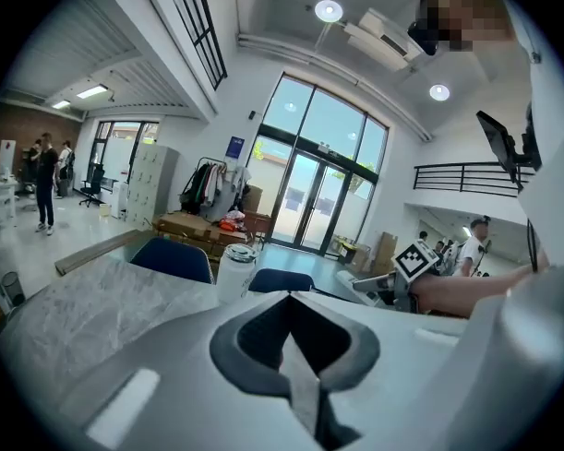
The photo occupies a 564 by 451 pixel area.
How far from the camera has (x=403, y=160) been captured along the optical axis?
9.833 feet

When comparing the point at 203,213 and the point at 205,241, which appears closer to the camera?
the point at 205,241

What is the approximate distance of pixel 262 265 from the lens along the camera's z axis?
7.517 ft

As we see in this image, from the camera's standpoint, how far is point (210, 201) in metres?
2.305

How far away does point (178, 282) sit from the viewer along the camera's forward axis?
0.433 meters

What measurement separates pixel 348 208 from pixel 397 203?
5.171 feet

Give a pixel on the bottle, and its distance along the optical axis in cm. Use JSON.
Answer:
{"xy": [235, 270], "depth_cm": 34.4}

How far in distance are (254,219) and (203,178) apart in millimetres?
1203

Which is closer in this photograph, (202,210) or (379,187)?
(202,210)

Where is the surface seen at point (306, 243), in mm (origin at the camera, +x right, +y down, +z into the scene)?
(634, 451, 3508)

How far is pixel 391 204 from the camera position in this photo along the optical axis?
325.4 centimetres

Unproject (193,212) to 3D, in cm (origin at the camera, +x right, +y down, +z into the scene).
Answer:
(-166.4, -23.8, 237.8)

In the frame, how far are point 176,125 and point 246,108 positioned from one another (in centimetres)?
161.1

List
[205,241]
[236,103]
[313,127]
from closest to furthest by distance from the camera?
[205,241], [236,103], [313,127]

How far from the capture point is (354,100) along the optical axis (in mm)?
2636

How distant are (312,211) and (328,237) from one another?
2.653ft

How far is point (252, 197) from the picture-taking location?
289.8 cm

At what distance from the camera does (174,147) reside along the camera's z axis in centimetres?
236.7
